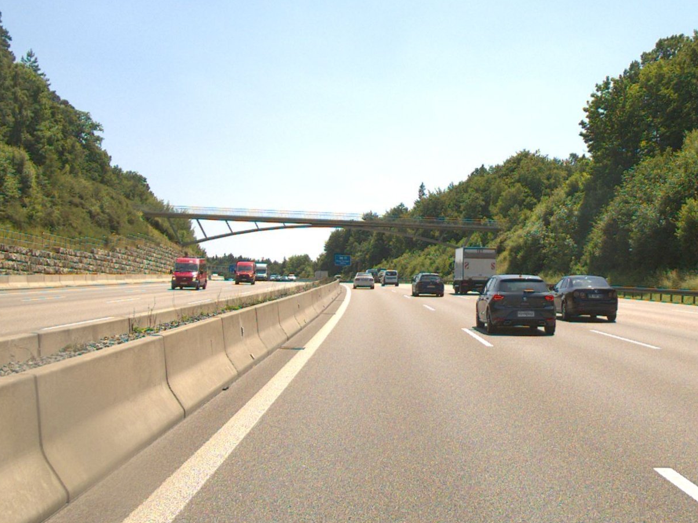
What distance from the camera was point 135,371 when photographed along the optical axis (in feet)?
27.6

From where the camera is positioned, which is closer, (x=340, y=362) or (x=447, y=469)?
(x=447, y=469)

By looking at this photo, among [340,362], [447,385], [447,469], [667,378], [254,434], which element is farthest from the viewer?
[340,362]

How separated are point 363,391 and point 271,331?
6266 millimetres

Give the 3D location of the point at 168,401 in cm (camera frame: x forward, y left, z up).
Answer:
(920, 175, -130)

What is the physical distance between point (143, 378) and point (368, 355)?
8.67m

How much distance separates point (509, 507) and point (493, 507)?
12 centimetres

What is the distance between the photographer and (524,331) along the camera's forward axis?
79.2 ft

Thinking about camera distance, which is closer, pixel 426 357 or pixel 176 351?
pixel 176 351

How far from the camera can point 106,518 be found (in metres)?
5.87

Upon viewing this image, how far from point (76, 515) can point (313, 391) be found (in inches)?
236

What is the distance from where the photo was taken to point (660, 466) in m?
7.28

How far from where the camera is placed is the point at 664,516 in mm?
5795

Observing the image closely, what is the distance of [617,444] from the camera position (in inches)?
325

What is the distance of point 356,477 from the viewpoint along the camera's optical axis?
22.9 feet

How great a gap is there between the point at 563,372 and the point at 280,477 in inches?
324

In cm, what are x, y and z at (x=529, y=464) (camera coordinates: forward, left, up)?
(737, -144, -154)

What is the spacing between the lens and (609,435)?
878 centimetres

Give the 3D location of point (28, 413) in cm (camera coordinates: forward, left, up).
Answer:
(591, 197, -89)

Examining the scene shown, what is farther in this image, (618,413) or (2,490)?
(618,413)

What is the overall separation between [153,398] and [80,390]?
78.0 inches

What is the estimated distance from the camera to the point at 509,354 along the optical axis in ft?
56.6

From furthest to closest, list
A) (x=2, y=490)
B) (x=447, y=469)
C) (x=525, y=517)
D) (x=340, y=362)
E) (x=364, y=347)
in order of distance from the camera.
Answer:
(x=364, y=347) → (x=340, y=362) → (x=447, y=469) → (x=525, y=517) → (x=2, y=490)
